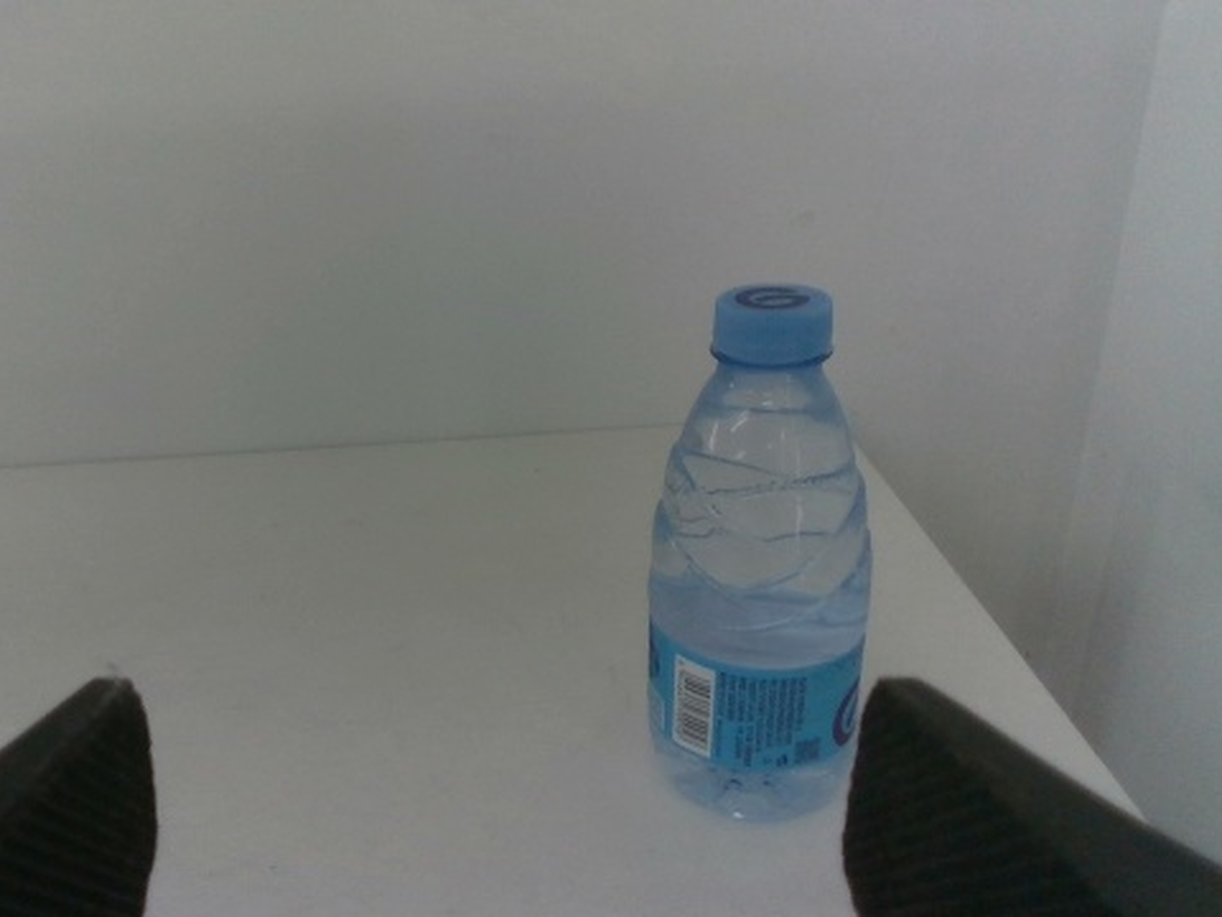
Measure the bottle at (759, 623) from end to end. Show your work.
Real size ≈ 16.5 cm
Edge pixels: (759, 286), (759, 818)
Size in the image = 818 - 286 = 532 px
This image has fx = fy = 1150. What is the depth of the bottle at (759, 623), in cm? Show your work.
Depth = focal length × real size / size in the image = 1150 × 16.5 / 532 = 35.7 cm
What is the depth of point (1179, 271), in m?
0.561
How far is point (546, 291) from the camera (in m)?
0.623
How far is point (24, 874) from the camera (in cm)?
8.7
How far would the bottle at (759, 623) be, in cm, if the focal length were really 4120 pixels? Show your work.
Depth = focal length × real size / size in the image = 4120 × 16.5 / 532 = 127.8 cm
